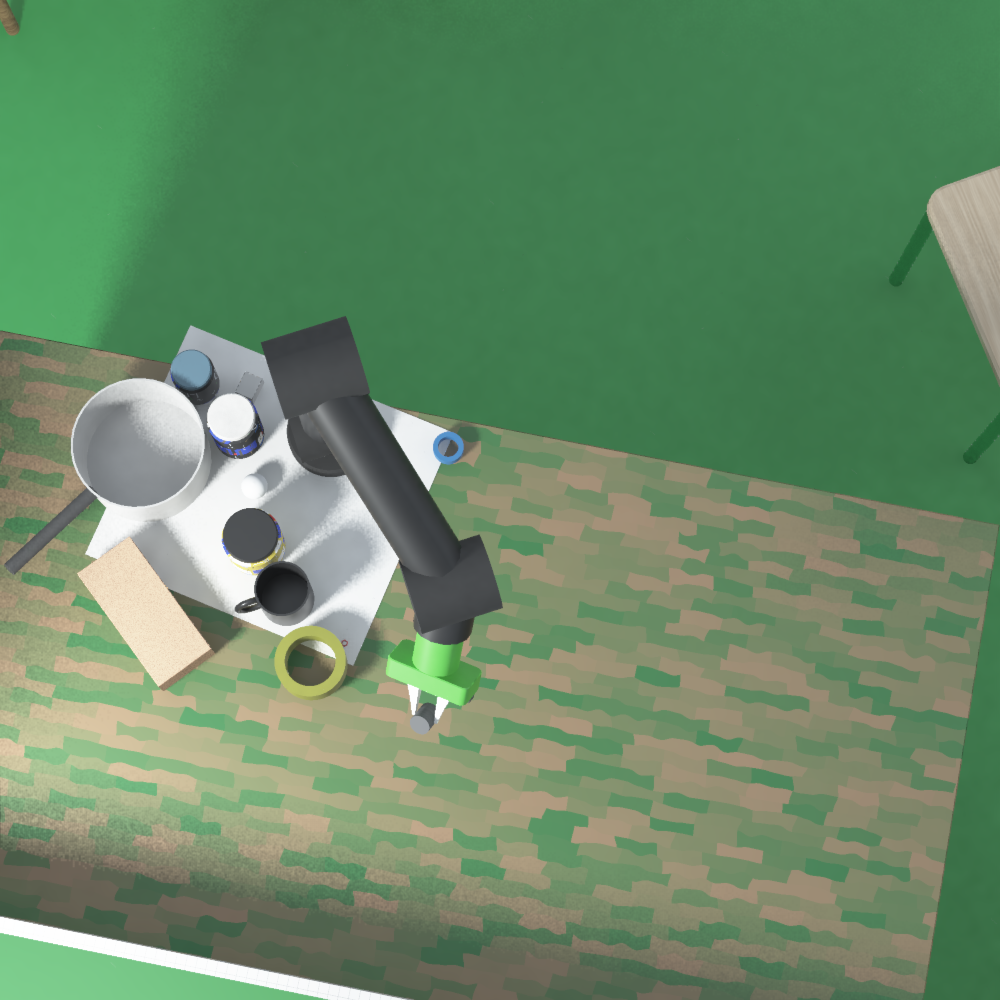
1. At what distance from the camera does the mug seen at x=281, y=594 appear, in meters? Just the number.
3.69
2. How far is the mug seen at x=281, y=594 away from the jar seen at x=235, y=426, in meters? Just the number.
0.27
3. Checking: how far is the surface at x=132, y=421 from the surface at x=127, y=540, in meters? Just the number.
0.20
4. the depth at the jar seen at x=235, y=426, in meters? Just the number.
3.61
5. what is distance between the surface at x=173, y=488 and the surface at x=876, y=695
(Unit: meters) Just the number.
1.12
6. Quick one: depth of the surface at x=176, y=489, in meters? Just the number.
3.72
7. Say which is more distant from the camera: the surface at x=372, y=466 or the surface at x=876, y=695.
surface at x=876, y=695
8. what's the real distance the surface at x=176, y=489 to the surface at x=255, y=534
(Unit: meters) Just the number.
0.19
